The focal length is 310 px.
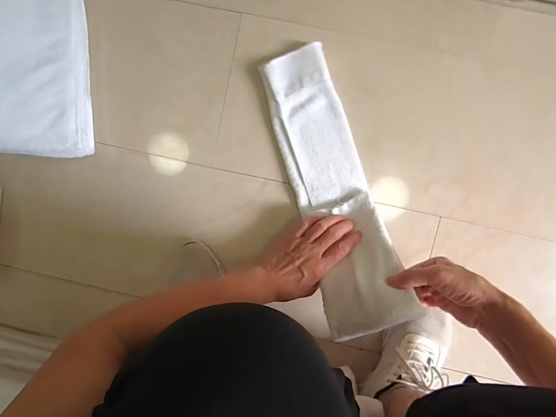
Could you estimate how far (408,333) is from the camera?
0.504 meters

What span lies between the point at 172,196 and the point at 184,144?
3.65 inches

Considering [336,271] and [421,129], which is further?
[421,129]

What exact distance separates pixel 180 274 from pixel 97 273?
17.0cm

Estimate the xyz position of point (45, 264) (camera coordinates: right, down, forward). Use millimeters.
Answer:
(-438, 107, 566)

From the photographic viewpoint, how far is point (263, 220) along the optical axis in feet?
1.795

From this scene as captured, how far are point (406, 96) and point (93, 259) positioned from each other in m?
0.626

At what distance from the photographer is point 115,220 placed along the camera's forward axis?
56.2cm

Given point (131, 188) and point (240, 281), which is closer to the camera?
point (240, 281)

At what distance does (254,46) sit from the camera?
1.758ft

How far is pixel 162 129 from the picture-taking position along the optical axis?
552mm

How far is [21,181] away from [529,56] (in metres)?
0.892

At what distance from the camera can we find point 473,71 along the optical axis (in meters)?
0.527

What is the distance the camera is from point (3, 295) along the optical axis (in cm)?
55.9

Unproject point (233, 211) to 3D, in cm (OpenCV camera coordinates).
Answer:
(-7.9, 0.6, 54.4)

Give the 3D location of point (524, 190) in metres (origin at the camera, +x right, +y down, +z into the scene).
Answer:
(0.412, -0.029, 0.534)

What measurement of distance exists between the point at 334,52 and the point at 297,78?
3.12 inches

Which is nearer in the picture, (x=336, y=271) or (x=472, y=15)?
(x=336, y=271)

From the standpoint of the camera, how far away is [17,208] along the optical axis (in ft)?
1.874

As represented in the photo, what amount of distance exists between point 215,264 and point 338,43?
42.7cm

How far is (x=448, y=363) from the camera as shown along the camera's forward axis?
21.84 inches
